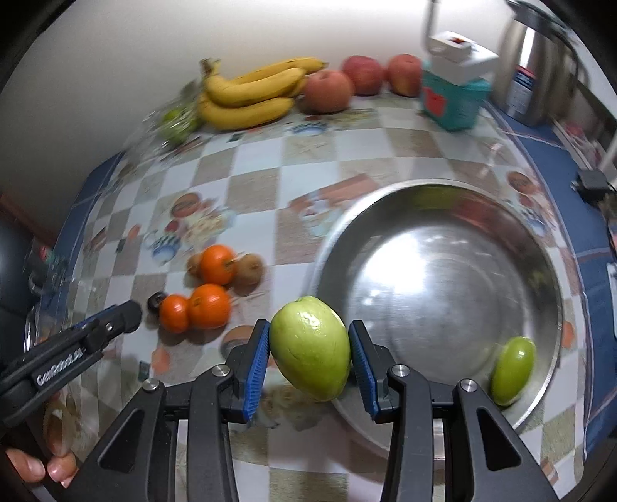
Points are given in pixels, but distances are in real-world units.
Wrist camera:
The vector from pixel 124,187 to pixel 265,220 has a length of 0.347 meters.
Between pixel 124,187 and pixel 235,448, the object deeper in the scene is pixel 124,187.
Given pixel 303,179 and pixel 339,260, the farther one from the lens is pixel 303,179.
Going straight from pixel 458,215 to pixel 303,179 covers 0.166 meters.
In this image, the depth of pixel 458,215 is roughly 0.187 meters.
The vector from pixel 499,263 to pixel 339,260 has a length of 0.158 meters.
